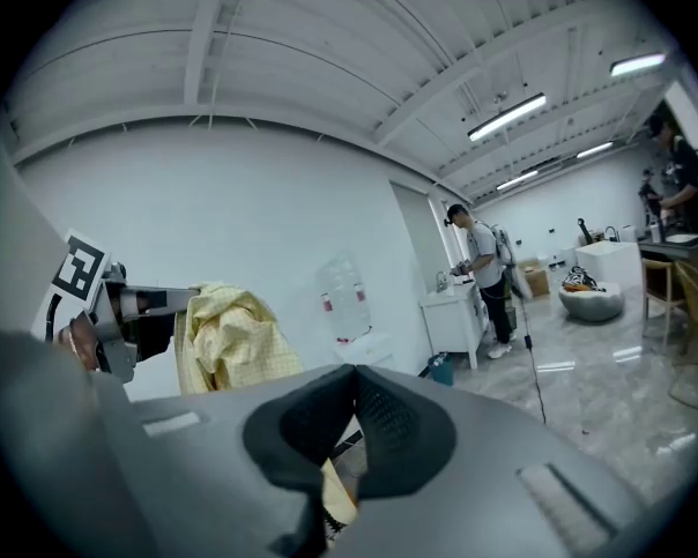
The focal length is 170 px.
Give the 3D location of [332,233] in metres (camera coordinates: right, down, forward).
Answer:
(-0.132, -0.353, 1.340)

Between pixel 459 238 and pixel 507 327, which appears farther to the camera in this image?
pixel 459 238

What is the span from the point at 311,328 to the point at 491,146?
373.0cm

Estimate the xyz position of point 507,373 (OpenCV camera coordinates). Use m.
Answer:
(1.360, 0.825, 1.058)

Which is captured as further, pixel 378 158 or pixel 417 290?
pixel 378 158

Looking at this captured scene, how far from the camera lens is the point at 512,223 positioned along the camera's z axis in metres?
3.40

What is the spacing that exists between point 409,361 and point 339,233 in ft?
4.34

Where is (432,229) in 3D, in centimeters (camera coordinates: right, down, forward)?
(146.9, -88.0, 281.8)

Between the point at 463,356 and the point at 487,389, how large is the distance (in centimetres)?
64.8

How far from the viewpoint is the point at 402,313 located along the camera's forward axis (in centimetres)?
159.6

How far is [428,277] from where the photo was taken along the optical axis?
7.297ft

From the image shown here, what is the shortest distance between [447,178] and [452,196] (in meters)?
0.80

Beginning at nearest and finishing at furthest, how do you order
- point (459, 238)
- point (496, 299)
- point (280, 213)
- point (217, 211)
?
1. point (217, 211)
2. point (280, 213)
3. point (496, 299)
4. point (459, 238)

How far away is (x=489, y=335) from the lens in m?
1.79

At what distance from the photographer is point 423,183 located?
2.74 m

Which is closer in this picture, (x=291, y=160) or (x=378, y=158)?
(x=291, y=160)

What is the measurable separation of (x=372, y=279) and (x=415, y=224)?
4.935 ft

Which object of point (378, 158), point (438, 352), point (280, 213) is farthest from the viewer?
point (378, 158)

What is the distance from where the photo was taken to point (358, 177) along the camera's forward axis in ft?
5.58

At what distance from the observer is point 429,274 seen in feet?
7.53

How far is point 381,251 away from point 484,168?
11.564ft

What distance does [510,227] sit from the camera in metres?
3.47

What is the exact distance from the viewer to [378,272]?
153.7cm
